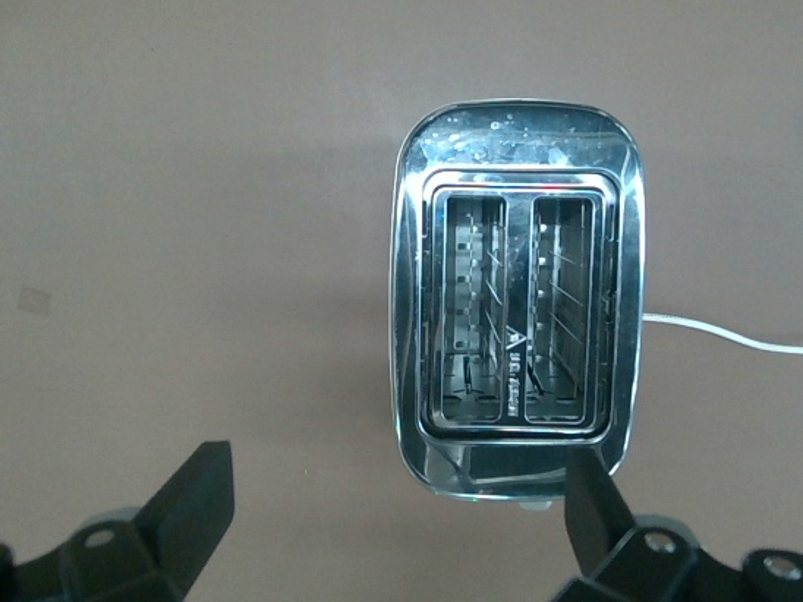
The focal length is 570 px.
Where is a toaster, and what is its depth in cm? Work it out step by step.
Pixel: (520, 324)
Opposite edges: (517, 100), (517, 500)
Size in the image = 500 − 100 = 400 px
Real size ≈ 24.8 cm
Distance = focal length × real size / size in the image = 570 × 24.8 / 400 = 35.3 cm
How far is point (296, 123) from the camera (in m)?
0.519
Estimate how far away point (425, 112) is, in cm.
51.7
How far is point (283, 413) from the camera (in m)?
0.542
